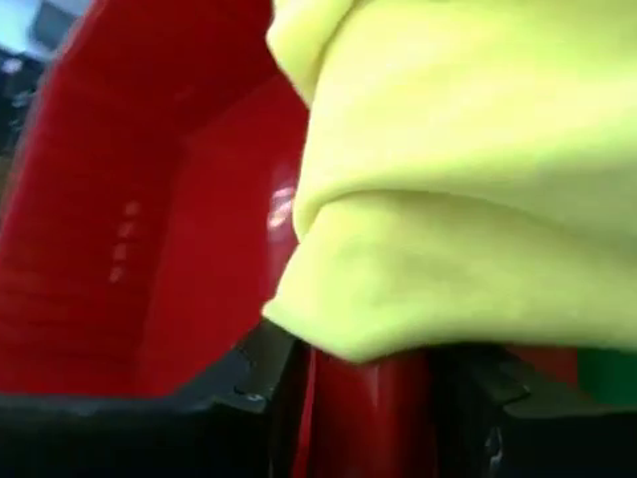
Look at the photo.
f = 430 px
### Find the real distance, not the image one, between the spot at <398, 397> and the spot at <588, 247>. [cm] Tell me briefly.
Close to 4cm.

### I'm wondering how far the spot at <141, 71> is from the spot at <510, 375>. [cm] Tell me briefly.
About 29cm apart.

### Camera-to-spot at <94, 57> range in cm? Tell me briefly.
Around 27cm.

